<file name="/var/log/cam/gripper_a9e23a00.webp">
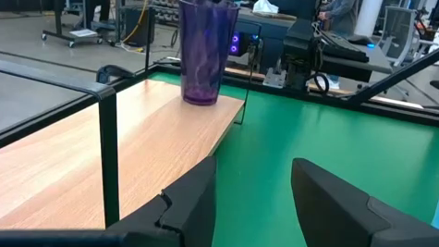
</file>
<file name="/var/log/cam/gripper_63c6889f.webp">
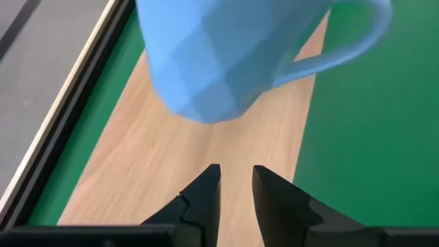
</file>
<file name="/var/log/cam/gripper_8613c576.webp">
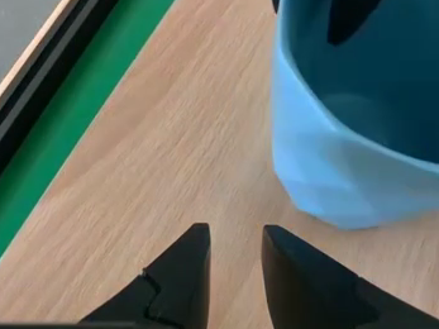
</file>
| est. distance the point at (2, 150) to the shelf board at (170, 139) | 11.4 cm |
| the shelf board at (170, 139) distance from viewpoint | 21.5 cm |
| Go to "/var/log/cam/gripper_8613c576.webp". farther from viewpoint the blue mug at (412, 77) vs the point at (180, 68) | The point at (180, 68) |
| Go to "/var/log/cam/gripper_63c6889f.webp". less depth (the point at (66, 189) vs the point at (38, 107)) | The point at (66, 189) |
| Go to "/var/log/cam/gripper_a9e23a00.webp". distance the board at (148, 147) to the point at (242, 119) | 24.5 cm |
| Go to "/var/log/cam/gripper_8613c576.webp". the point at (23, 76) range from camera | 25.6 cm |
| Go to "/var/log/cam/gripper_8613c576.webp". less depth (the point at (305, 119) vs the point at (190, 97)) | The point at (305, 119) |
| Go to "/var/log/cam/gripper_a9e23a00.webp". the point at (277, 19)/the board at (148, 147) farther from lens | The point at (277, 19) |
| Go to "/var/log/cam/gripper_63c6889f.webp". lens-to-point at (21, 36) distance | 137.4 cm |
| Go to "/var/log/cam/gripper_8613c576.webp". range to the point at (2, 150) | 24.8 cm |
